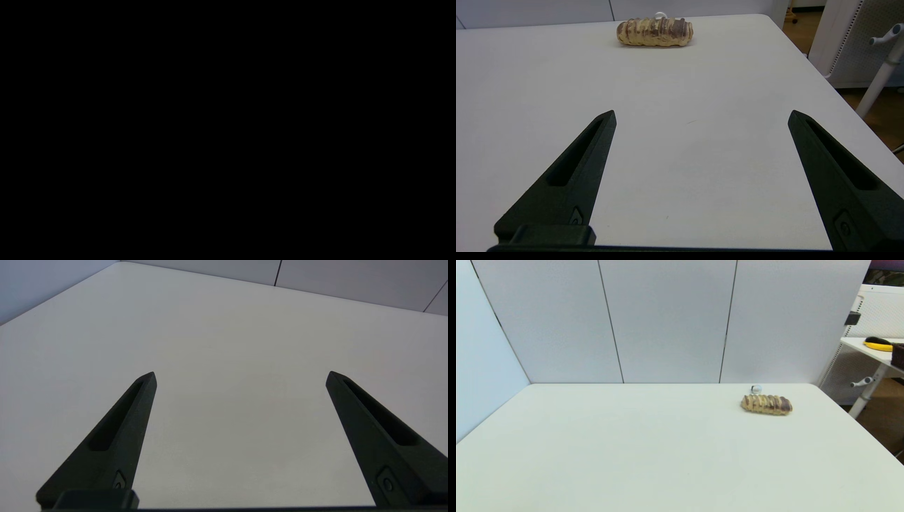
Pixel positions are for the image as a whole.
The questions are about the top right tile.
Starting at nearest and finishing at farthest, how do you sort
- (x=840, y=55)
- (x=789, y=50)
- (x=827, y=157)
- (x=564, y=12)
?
(x=827, y=157)
(x=789, y=50)
(x=564, y=12)
(x=840, y=55)

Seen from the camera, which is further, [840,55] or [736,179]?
[840,55]

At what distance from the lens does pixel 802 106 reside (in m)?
0.301

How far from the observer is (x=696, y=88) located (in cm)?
35.0

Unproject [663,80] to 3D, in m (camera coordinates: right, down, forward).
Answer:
(-0.029, -0.074, 0.373)

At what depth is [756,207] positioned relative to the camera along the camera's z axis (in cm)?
20.2

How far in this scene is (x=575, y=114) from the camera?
12.57 inches

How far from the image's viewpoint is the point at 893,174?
0.714 feet

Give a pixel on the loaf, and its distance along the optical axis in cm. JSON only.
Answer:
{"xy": [654, 31], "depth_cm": 44.2}

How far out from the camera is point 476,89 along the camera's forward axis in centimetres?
39.1

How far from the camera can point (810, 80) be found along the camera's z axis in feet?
1.145

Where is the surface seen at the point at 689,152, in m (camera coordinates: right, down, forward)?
(0.010, 0.030, 0.255)

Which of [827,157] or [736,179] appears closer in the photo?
[827,157]

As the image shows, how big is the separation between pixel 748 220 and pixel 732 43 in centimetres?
37.7

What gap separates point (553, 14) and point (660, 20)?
0.351m

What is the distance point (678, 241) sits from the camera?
185 millimetres

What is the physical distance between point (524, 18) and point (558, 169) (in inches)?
28.24

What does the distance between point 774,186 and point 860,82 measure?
5.064 ft
